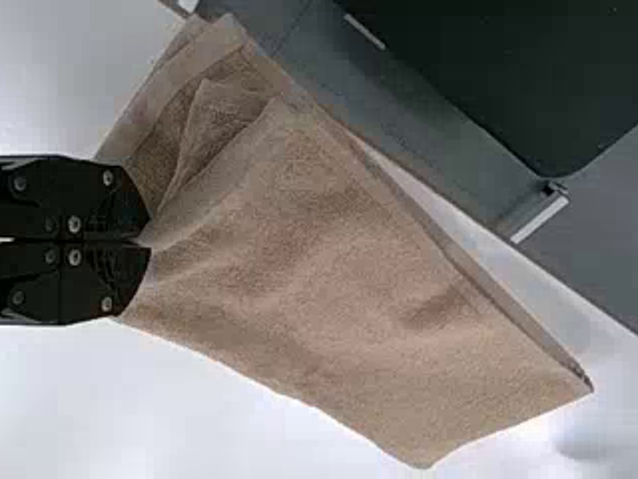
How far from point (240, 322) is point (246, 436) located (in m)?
0.182

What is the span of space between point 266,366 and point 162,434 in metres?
0.166

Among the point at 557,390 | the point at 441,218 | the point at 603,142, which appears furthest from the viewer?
the point at 603,142

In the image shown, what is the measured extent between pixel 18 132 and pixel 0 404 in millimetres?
289

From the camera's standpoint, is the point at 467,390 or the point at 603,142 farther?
the point at 603,142

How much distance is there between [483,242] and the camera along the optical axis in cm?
30.4

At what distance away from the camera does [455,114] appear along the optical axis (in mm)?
1072

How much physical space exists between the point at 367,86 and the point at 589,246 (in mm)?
828

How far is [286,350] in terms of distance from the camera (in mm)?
343

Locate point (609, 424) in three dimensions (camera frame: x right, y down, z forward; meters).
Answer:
(0.284, 0.181, 0.438)

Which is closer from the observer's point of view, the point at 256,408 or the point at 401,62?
the point at 256,408

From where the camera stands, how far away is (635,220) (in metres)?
1.264

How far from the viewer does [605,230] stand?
128.0cm

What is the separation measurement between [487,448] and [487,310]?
226 millimetres

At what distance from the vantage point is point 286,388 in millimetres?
363

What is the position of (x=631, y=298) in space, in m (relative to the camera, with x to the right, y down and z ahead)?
(0.993, 0.188, 1.427)

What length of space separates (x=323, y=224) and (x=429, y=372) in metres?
0.169

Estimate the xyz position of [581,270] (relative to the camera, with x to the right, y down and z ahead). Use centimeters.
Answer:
(79.6, 9.4, 135.5)

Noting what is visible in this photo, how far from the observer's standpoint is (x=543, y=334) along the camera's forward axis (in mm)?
337

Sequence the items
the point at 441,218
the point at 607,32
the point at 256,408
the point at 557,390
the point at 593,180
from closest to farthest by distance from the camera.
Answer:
1. the point at 441,218
2. the point at 557,390
3. the point at 256,408
4. the point at 607,32
5. the point at 593,180

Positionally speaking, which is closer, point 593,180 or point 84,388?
point 84,388

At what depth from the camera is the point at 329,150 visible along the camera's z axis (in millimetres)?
249

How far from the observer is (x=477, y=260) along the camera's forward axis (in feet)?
1.025
